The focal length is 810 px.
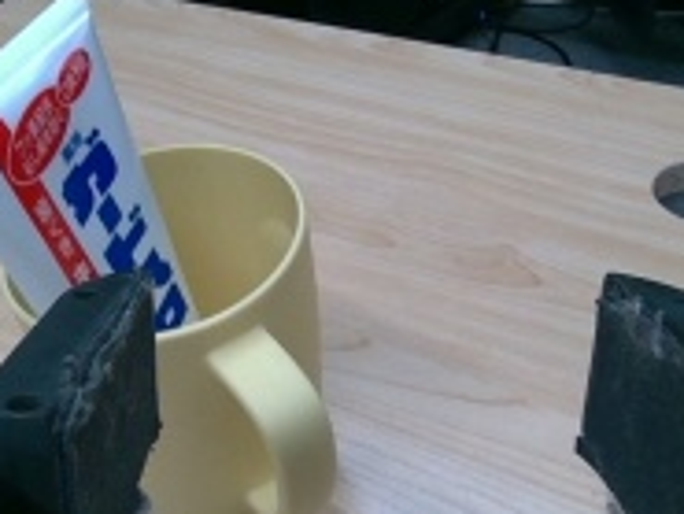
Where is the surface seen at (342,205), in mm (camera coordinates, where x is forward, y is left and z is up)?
(391, 0, 24)

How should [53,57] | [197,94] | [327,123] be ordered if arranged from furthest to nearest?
[197,94]
[327,123]
[53,57]

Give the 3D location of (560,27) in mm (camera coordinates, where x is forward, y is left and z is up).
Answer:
(1891, -497, 522)

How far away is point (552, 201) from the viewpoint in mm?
375

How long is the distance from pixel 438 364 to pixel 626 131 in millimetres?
182

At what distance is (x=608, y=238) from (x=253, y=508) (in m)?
0.198

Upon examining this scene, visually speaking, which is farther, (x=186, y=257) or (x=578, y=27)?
(x=578, y=27)

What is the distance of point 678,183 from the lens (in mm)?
392

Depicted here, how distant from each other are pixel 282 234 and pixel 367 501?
9.3 centimetres

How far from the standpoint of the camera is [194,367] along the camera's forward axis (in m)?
0.197

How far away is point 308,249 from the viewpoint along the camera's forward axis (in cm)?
22.0

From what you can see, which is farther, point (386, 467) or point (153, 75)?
point (153, 75)

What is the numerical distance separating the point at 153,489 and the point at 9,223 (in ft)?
0.349

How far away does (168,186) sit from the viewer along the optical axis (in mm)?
260

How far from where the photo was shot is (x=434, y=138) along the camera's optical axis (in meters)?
0.427

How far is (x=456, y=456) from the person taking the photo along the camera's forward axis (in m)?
0.274

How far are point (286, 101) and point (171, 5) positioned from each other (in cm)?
18.3

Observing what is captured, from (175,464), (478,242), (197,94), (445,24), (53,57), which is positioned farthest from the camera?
(445,24)

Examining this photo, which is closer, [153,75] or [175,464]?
[175,464]

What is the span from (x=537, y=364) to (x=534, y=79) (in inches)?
8.39

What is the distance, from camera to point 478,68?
477mm

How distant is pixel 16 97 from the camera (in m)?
0.175

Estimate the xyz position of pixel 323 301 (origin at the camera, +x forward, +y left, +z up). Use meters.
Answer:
(0.341, 0.008, -0.019)
